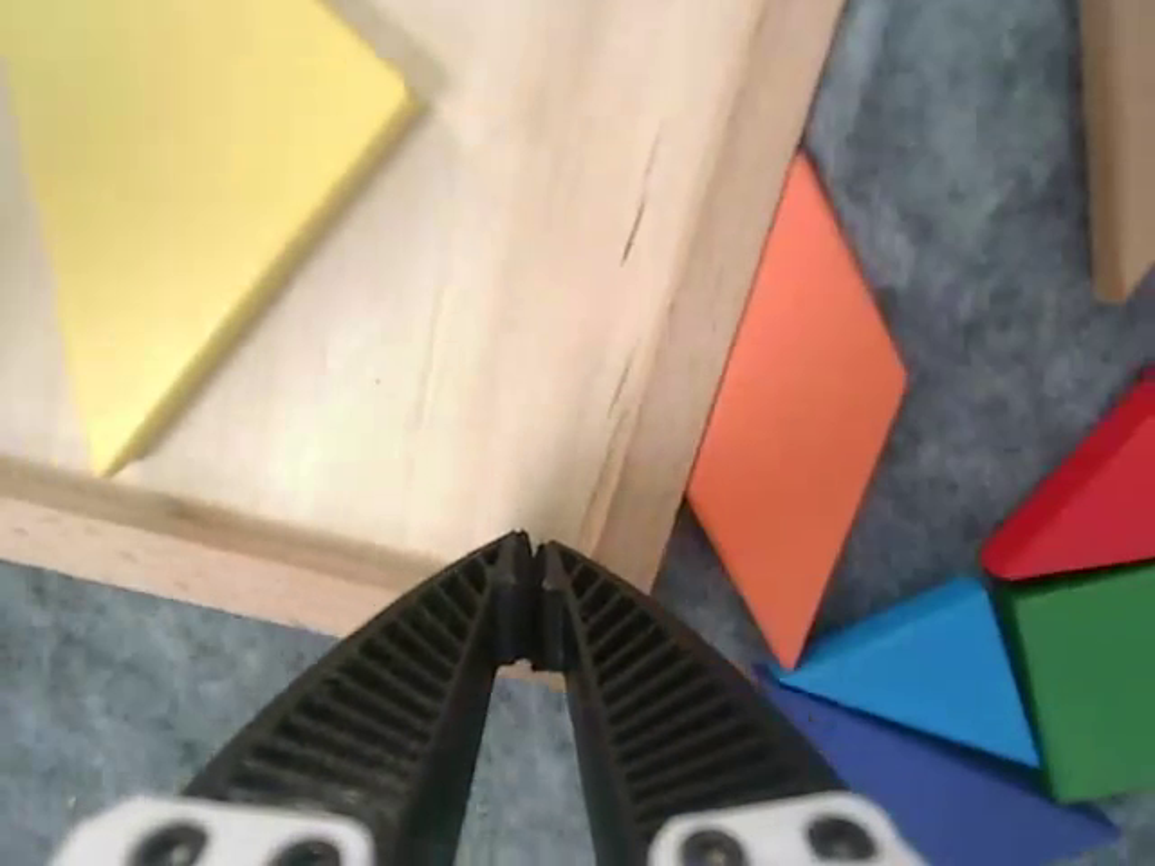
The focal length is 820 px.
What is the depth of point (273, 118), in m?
0.109
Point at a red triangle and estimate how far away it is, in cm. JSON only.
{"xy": [1089, 518], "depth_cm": 12.3}
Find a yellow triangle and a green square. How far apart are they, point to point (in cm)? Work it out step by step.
Yellow triangle: at (199, 130), depth: about 11.0 cm
Green square: at (1085, 630), depth: about 12.6 cm
Difference across the image: about 14.7 cm
Depth difference = 12.6 - 11.0 = 1.6 cm
Total distance = sqrt(difference across the image^2 + depth difference^2) = sqrt(14.7^2 + 1.6^2) = 14.8 cm
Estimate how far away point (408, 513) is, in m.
0.127
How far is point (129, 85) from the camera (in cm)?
10.9
